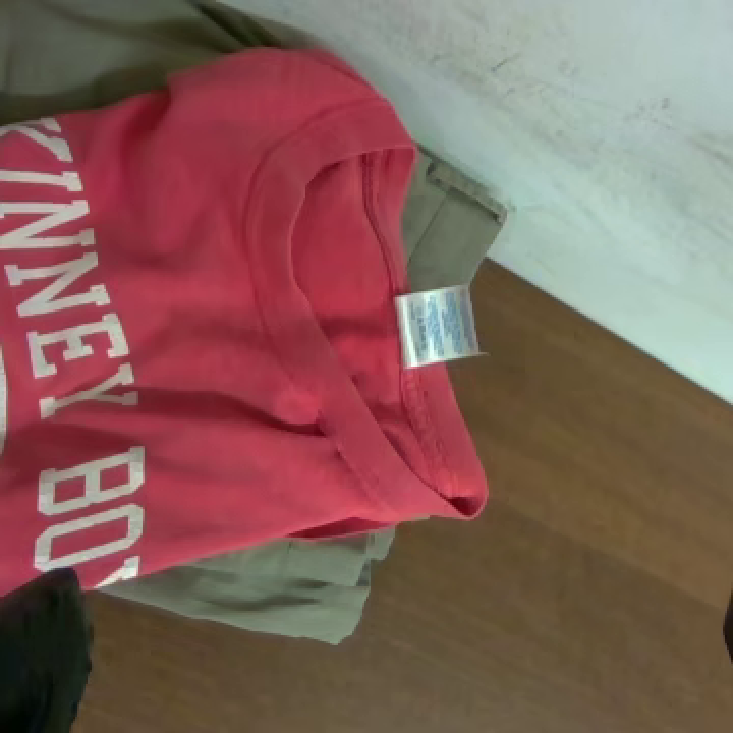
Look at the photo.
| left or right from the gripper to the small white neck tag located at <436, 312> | Right |
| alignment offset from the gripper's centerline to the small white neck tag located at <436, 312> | 1.1 cm right; 4.1 cm down |
